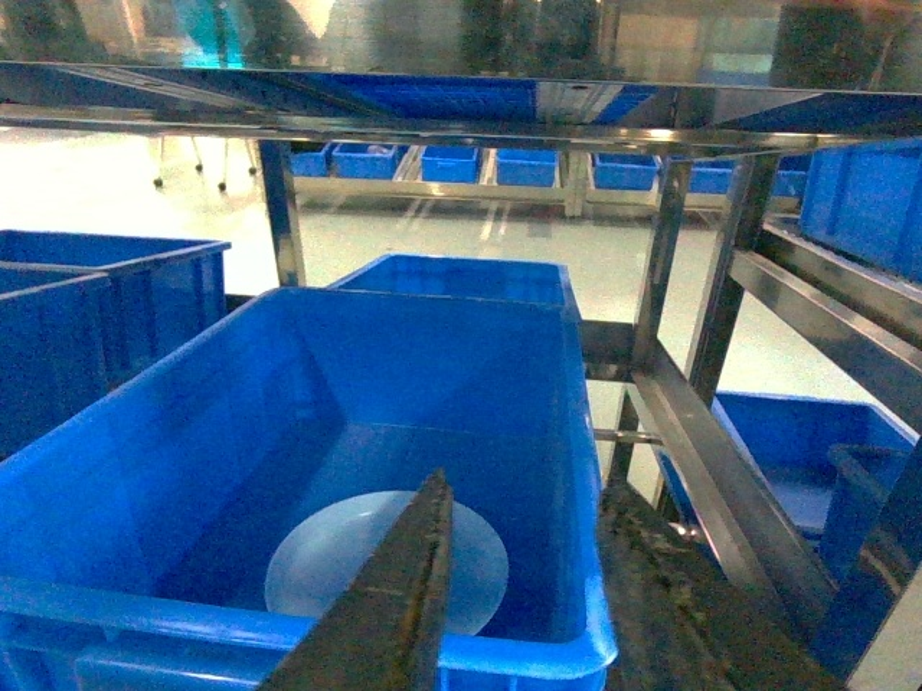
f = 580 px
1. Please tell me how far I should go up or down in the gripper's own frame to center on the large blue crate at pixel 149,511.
For the arm to point straight at the large blue crate at pixel 149,511, its up/down shift in the tool frame is 24.1 centimetres down.
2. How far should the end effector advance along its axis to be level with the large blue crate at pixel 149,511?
Moving straight along its axis, the tool tip reaches the level of the large blue crate at pixel 149,511 after 23.2 centimetres.
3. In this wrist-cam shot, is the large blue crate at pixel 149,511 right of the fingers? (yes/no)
no
